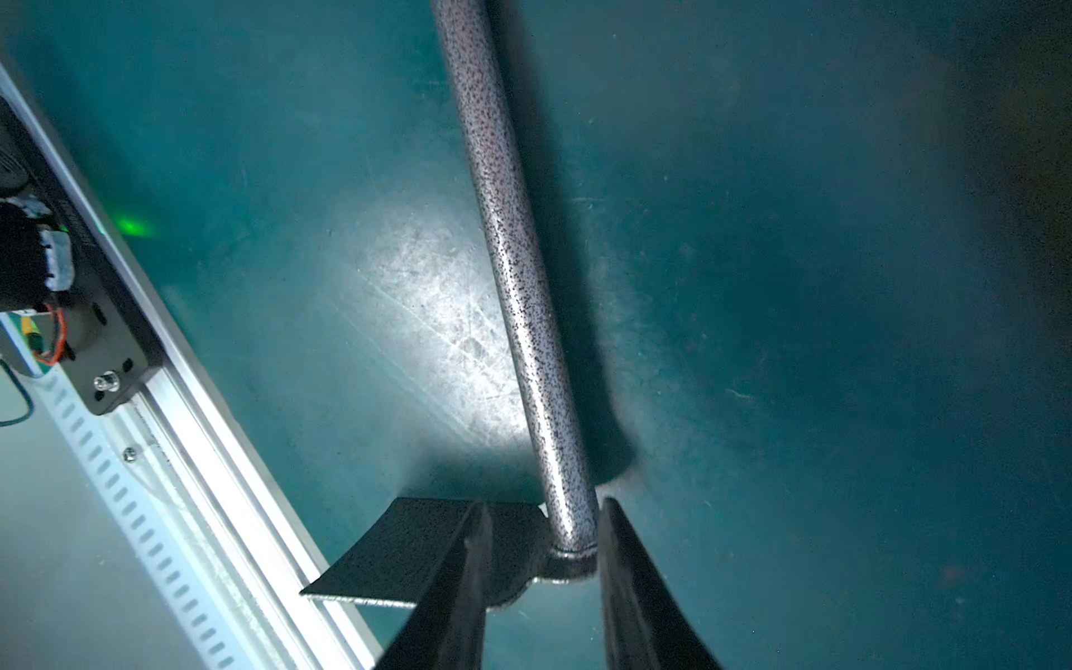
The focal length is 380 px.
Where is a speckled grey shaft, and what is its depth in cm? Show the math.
Location: (467, 45)
Edges: (495, 279), (543, 268)
Apparent span = sqrt((543 - 495)^2 + (279 - 268)^2) = 49 px
Actual span ≈ 2.1 cm
Depth = focal length * actual span / apparent span = 380 * 2.1 / 49 = 16.3 cm
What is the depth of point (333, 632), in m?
0.238
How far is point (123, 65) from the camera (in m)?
0.217
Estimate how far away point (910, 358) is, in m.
0.154
